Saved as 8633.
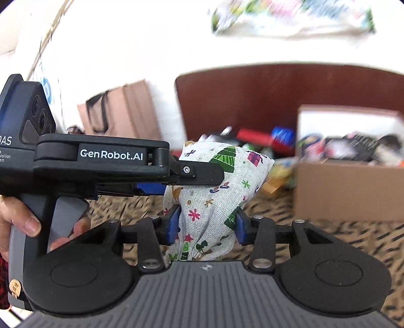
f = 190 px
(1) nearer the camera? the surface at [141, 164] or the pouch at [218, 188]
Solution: The surface at [141, 164].
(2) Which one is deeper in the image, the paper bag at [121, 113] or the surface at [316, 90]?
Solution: The paper bag at [121, 113].
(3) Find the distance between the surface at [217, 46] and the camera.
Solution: 18.3 inches.
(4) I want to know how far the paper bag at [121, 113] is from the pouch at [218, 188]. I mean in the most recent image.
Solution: 21.5 inches.
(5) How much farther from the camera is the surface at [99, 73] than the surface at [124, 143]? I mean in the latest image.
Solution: 23.3 inches.
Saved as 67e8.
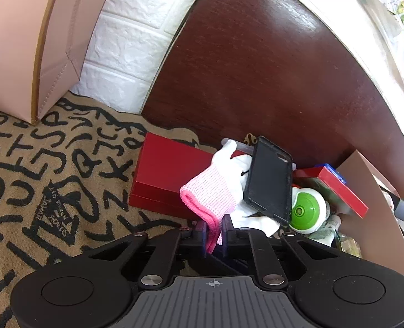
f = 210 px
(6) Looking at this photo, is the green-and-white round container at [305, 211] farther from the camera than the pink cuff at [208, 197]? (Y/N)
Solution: Y.
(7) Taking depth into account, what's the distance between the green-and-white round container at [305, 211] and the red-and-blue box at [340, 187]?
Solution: 2.3 inches.
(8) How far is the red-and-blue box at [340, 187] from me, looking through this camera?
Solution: 8.9 inches.
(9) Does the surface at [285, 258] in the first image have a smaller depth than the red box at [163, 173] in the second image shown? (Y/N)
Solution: N.
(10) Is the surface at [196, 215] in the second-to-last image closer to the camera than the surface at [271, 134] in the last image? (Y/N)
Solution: Y.
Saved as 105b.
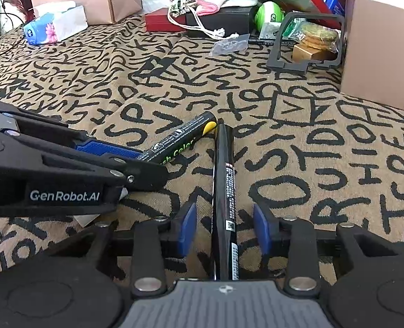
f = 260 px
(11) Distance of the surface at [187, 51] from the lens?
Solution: 13.9 inches.
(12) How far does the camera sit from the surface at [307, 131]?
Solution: 8.5 inches.
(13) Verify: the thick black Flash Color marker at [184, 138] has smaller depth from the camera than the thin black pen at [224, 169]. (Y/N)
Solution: N.
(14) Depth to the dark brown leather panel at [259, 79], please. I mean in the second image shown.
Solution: 10.3 inches.
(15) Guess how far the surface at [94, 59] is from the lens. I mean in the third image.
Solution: 14.9 inches.
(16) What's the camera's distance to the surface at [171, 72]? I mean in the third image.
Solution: 12.4 inches.
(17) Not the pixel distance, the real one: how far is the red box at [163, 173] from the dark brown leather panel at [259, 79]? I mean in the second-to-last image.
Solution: 7.5 inches.
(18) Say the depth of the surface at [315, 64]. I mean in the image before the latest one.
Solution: 9.5 inches.
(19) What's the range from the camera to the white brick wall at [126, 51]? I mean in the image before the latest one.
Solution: 9.4 inches.
